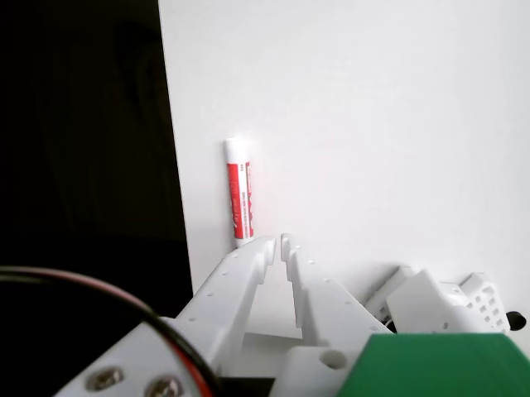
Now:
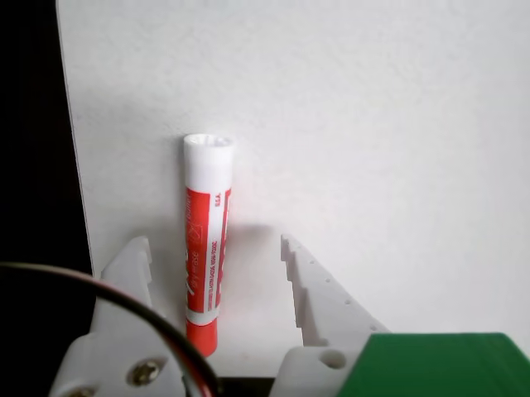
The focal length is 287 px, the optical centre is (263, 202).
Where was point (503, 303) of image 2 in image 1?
[465, 239]
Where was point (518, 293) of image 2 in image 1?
[475, 229]
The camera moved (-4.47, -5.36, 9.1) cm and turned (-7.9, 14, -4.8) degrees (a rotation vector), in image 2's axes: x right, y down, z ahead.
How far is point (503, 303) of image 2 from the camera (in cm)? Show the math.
Same point in image 1: (465, 239)
Lens distortion: small
Without the rotation = (465, 239) rotated by (7.9, -14, 4.8) degrees = (371, 209)
Shift in x = 371 - 503 = -132 px
Pixels from centre = 371 - 263 = 108 px
Depth = (focal length × move right - pixels from centre × move ahead) / shift = (287 × (-4.47) - 108 × 9.1) / (-132) = (-1282.89 - 982.8) / (-132) = -2265.69 / (-132) = 17.2 cm
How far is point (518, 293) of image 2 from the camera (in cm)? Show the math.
Same point in image 1: (475, 229)
Lens distortion: small
Without the rotation = (475, 229) rotated by (7.9, -14, 4.8) degrees = (380, 201)
Shift in x = 380 - 518 = -138 px
Pixels from centre = 380 - 263 = 117 px
Depth = (focal length × move right - pixels from centre × move ahead) / shift = (287 × (-4.47) - 117 × 9.1) / (-138) = (-1282.89 - 1064.7) / (-138) = -2347.59 / (-138) = 17.0 cm
